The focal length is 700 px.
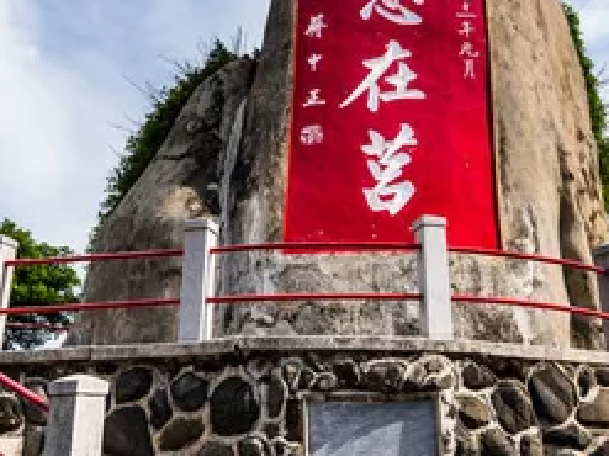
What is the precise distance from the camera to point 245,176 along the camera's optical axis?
31.8 feet

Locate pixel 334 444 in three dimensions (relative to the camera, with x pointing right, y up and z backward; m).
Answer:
(0.24, -1.69, -5.46)

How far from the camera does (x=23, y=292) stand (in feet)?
91.3

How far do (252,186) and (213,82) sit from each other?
5.15m

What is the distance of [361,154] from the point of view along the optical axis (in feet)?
29.6

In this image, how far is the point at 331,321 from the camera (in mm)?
8415

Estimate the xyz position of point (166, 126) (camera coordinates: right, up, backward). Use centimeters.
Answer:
(-306, 227, -1567)

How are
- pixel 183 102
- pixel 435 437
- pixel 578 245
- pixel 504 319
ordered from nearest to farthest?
pixel 435 437 → pixel 504 319 → pixel 578 245 → pixel 183 102

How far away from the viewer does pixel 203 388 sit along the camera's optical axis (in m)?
5.89

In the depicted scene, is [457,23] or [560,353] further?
[457,23]

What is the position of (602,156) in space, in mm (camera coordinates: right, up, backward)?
(6577, 1587, -15053)

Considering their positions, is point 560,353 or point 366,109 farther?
point 366,109

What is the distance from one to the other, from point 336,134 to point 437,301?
3825mm

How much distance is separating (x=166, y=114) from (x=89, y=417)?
12.1 meters

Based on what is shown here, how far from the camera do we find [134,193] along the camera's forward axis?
13.1m

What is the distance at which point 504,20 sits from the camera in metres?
10.2

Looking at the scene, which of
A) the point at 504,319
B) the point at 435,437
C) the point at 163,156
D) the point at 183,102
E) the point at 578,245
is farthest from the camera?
the point at 183,102

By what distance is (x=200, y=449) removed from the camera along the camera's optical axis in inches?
226

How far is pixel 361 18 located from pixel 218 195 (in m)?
4.07

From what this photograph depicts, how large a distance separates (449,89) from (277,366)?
525 centimetres

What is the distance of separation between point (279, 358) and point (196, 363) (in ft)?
2.56

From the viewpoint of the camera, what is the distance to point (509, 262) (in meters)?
8.92

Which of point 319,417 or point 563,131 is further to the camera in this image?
point 563,131
